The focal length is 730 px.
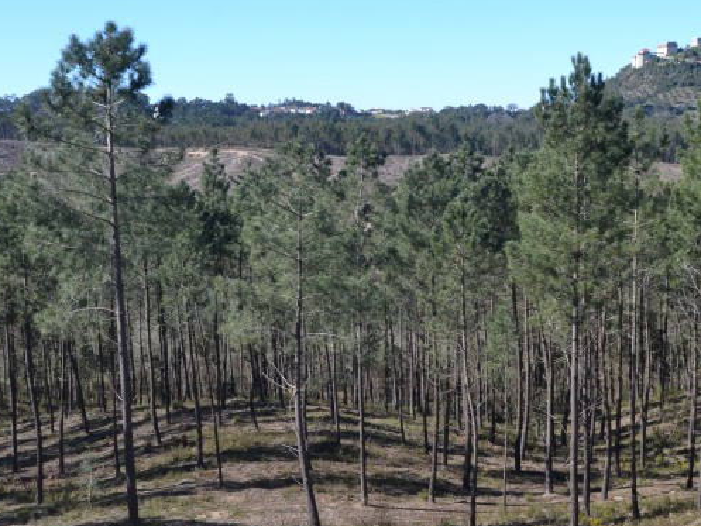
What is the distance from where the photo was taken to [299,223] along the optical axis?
22055mm

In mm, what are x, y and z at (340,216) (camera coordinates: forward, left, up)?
(23883, 314, 1510)

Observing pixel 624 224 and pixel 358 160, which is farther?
pixel 358 160

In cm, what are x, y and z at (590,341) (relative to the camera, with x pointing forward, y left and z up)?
(2356, -779, -257)

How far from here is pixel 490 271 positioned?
91.4ft

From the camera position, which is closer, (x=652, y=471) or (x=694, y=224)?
(x=694, y=224)

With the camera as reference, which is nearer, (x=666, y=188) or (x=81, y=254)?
(x=81, y=254)

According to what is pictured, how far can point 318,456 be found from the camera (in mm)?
35602

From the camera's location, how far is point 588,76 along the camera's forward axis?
19.7 meters

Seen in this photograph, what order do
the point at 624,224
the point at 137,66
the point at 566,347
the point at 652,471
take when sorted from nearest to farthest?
the point at 137,66
the point at 624,224
the point at 566,347
the point at 652,471

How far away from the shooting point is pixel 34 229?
643 inches

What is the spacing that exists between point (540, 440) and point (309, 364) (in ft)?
60.2

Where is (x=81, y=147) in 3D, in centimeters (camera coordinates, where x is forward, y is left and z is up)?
(1610, 585, 251)

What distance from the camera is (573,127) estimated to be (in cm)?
1994

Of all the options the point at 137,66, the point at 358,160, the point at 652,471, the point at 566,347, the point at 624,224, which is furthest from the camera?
the point at 358,160

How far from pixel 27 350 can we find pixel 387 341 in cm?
2276

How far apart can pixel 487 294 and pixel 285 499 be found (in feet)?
37.4

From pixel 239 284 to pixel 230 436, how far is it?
54.4 feet

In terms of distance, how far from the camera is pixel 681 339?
5135 cm

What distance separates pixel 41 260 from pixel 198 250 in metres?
7.85

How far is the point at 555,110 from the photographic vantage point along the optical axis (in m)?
20.0

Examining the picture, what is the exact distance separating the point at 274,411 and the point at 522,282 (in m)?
26.7

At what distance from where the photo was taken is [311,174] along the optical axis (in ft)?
72.1
